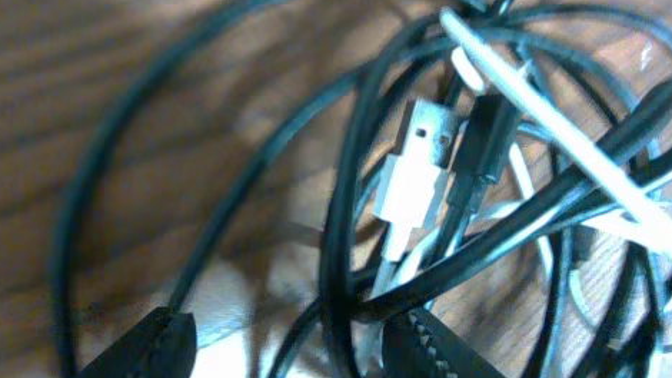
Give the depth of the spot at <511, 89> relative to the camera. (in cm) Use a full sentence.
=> The spot at <511, 89> has a depth from the camera of 10.4 cm.
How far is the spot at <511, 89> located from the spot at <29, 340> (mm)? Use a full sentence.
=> Measured point to point, the spot at <511, 89> and the spot at <29, 340> are 116 mm apart.
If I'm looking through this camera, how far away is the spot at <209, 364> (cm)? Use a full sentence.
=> The camera is separated from the spot at <209, 364> by 11.4 cm.
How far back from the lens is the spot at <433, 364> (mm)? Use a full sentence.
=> The z-distance from the camera to the spot at <433, 364> is 74 mm.
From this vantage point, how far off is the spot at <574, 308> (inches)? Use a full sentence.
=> Looking through the camera, the spot at <574, 308> is about 7.3 in away.
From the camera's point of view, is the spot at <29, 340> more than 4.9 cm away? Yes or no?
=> yes
